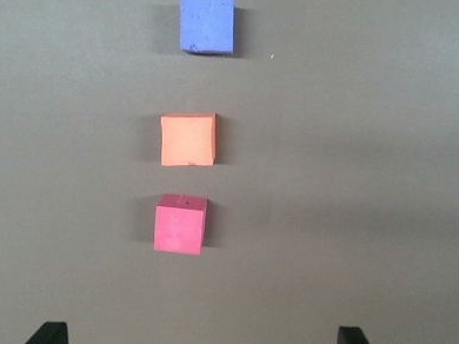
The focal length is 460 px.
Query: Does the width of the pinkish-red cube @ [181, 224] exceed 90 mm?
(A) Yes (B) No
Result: B
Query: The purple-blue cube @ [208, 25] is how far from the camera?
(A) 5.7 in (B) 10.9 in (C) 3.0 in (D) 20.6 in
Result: D
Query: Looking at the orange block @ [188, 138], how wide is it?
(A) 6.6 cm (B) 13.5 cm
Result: A
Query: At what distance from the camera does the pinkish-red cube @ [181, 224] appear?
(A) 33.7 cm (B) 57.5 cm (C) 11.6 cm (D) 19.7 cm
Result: B
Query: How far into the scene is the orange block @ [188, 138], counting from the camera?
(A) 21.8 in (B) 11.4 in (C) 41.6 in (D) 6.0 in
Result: A
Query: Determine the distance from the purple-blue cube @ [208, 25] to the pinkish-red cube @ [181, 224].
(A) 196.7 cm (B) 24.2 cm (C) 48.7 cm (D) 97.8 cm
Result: B
